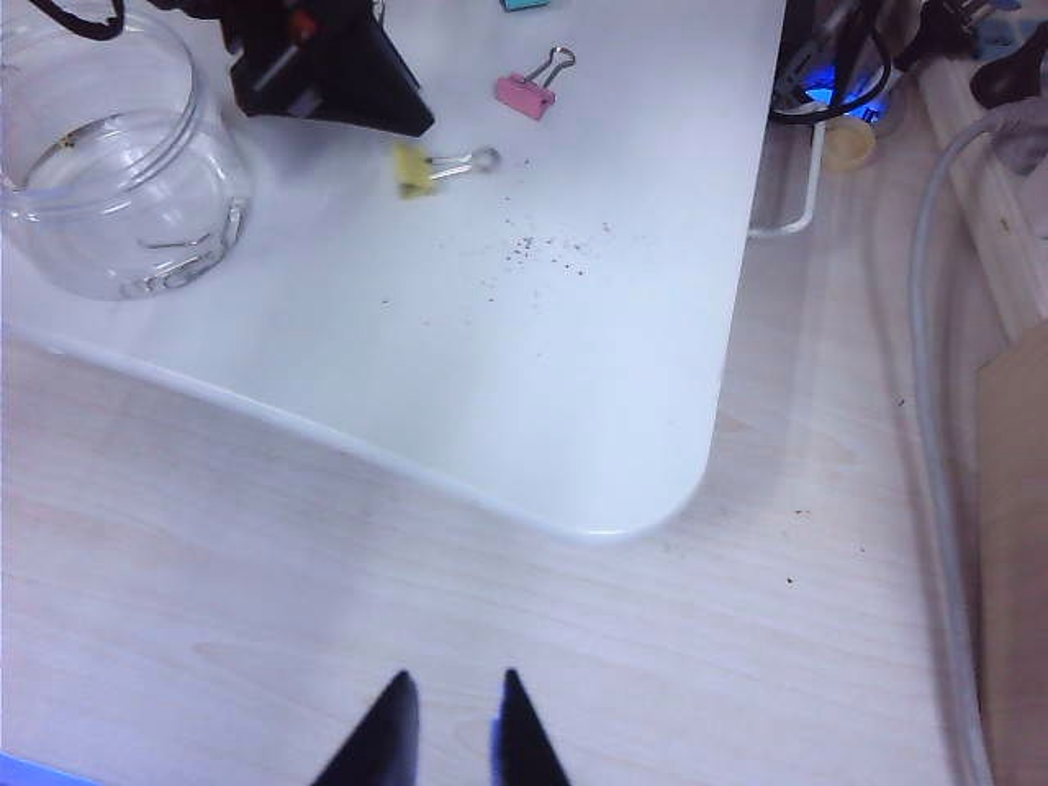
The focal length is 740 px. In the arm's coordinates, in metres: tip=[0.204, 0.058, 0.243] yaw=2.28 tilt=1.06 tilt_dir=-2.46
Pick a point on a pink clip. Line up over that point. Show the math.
Pink clip: at (529, 95)
Spot straight below the gripper: (487, 764)
Gap right in the picture ≈ 0.008 m
Gap up in the picture ≈ 0.289 m
Picture right, in the arm's axes = (cos(yaw), sin(yaw)) = (cos(2.28), sin(2.28)) = (-0.651, 0.759)
Picture up, in the arm's axes = (-sin(yaw), cos(yaw)) = (-0.759, -0.651)
Move = gap right × picture right + gap up × picture up = 0.008 × (-0.651, 0.759) + 0.289 × (-0.759, -0.651) = (-0.225, -0.182) m
Target = tip + move = (0.204, 0.058) + (-0.225, -0.182) = (-0.021, -0.124) m
Distance to move = √((-0.225)² + (-0.182)²) = 0.289 m
Lined up before moving (within 0.02 m)? 0.289 ≥ 0.02, so no
